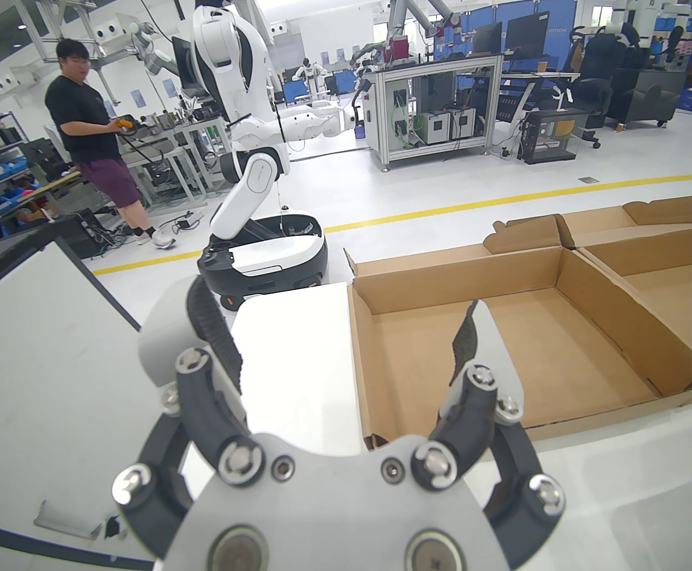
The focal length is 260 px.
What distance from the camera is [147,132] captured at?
330.6 cm

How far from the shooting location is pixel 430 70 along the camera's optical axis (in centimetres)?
243.1

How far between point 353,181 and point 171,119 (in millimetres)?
2590

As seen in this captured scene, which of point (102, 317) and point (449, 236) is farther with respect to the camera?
point (449, 236)

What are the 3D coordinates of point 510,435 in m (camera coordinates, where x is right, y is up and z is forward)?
(0.052, -0.044, 0.074)

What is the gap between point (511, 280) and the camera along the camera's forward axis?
38.2 centimetres

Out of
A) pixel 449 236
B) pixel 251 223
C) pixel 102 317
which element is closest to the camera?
pixel 102 317

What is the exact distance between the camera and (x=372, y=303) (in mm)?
402

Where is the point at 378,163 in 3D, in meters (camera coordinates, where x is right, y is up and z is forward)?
(0.523, 1.581, 3.234)

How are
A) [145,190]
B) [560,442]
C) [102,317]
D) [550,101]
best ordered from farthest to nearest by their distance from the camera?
[145,190] → [550,101] → [102,317] → [560,442]

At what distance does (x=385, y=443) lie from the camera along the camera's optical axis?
228 mm

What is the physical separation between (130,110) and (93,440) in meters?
5.451

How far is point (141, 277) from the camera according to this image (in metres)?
2.209

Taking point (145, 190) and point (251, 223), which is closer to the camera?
point (251, 223)

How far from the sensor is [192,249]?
2.413 metres

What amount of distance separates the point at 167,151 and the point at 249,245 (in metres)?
2.803

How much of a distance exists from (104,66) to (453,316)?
5891mm

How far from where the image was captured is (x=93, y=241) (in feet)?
8.749

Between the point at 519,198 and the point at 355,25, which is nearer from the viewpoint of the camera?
the point at 519,198

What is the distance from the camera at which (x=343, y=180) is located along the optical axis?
2977mm

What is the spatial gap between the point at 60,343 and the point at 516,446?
1.916 ft

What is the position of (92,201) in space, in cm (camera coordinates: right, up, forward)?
(-324.3, 114.3, 322.1)

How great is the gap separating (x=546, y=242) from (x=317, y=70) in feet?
18.020
